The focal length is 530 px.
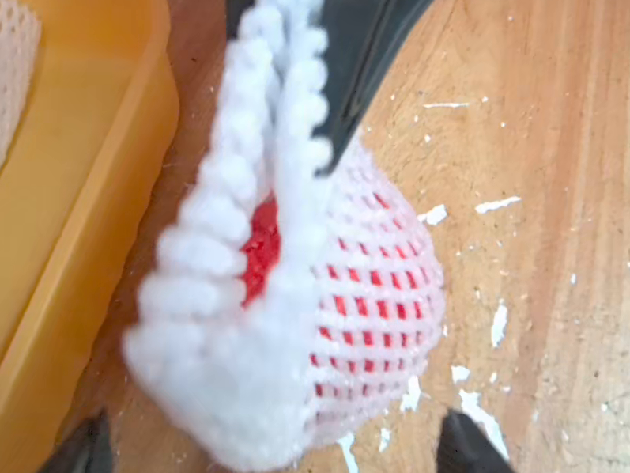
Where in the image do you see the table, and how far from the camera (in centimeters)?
(613, 172), 23.4 centimeters

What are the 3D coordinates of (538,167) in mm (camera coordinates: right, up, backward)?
(96, 30, -236)

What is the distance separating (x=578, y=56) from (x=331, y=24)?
0.224 m

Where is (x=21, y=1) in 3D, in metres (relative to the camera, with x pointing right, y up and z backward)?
(-0.142, 0.105, -0.232)

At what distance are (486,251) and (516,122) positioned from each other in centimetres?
6.2

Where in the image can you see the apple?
[262, 243]

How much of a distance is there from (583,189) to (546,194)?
0.015 metres

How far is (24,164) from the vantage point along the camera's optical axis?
242 millimetres

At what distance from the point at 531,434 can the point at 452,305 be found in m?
0.045

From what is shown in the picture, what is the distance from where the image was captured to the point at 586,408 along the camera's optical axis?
0.201m

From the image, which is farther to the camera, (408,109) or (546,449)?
(408,109)

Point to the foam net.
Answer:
(218, 338)

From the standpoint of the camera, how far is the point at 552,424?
0.199 m

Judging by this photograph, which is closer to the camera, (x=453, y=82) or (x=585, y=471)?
(x=585, y=471)

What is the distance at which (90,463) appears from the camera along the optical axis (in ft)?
0.306

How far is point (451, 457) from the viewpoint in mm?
96

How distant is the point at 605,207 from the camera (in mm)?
228

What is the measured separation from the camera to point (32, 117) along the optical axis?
251 mm

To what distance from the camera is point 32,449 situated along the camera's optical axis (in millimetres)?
168
